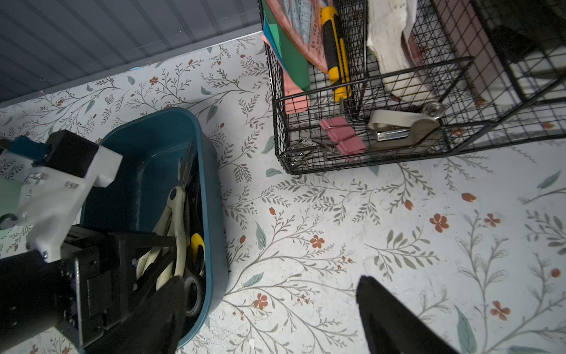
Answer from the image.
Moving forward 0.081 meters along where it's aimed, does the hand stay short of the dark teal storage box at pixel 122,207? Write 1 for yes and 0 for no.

1

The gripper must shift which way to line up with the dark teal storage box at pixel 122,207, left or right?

The dark teal storage box at pixel 122,207 is positioned to the gripper's left.

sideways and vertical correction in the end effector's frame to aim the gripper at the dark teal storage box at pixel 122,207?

To center the dark teal storage box at pixel 122,207 on the tool axis, the gripper moves 0.219 meters left and 0.079 meters down.

